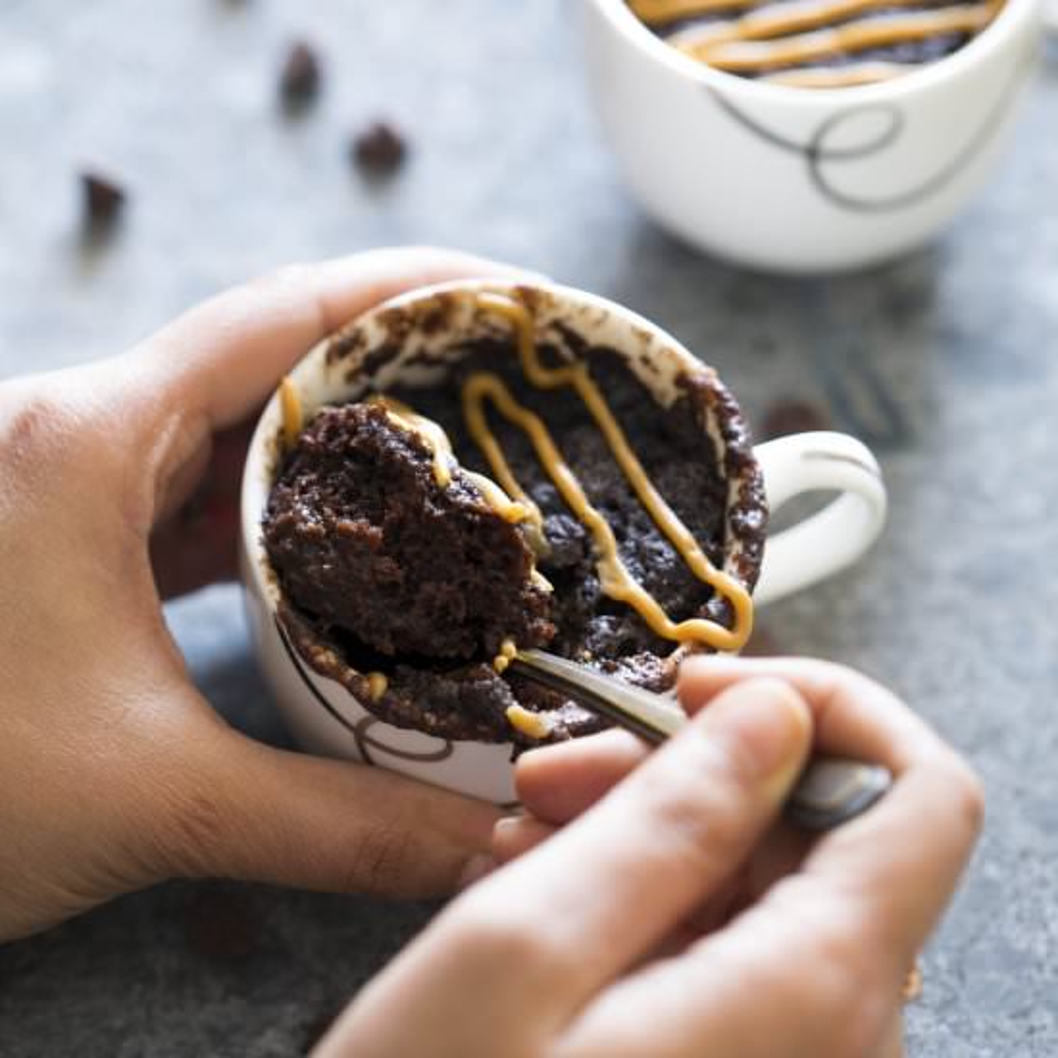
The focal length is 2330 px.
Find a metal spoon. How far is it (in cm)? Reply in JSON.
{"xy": [664, 720], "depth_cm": 37.0}
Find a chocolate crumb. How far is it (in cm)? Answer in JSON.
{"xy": [299, 75], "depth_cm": 57.8}
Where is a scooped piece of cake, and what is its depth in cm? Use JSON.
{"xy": [403, 541], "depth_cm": 39.5}
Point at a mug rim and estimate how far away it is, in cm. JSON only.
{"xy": [570, 297], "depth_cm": 43.1}
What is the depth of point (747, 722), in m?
0.344
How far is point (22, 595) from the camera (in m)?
0.414
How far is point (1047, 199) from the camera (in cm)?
57.0
